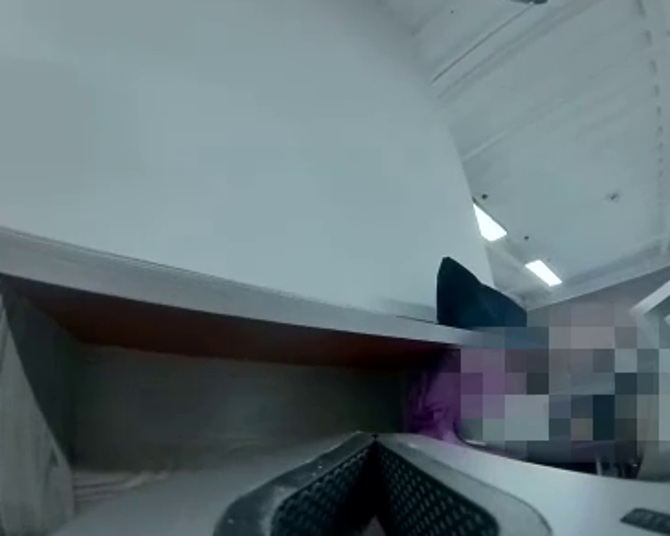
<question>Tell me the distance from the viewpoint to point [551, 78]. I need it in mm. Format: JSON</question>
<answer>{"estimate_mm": 1303}</answer>
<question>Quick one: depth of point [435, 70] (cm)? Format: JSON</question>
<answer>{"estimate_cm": 144.0}</answer>
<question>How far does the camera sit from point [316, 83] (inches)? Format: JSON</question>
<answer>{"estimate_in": 18.2}</answer>
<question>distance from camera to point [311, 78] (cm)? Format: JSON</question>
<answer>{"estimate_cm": 46.0}</answer>
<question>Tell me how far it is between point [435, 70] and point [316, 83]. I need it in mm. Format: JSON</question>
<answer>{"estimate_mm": 1453}</answer>
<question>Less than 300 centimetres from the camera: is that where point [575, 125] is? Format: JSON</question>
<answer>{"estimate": true}</answer>
